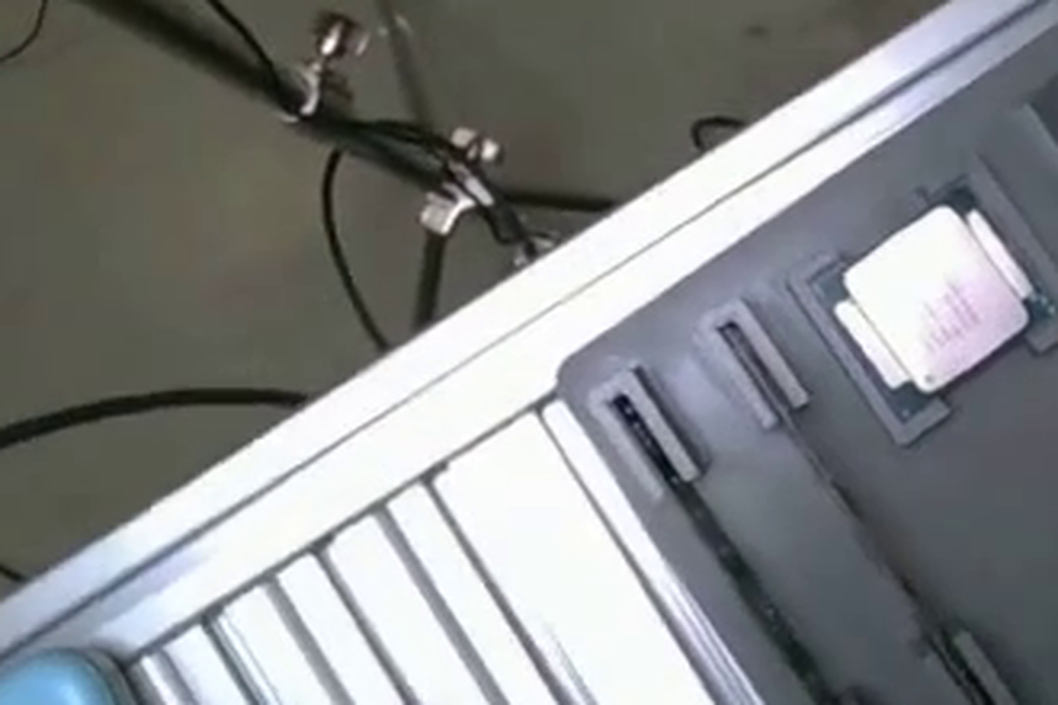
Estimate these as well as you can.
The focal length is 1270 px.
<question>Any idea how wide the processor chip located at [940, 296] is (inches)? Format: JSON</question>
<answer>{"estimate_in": 1.9}</answer>
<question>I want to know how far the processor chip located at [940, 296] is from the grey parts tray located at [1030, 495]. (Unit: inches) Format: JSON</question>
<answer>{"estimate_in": 2.5}</answer>
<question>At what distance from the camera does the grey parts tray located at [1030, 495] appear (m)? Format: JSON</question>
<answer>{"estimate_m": 0.360}</answer>
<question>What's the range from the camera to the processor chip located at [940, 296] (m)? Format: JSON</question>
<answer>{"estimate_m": 0.350}</answer>
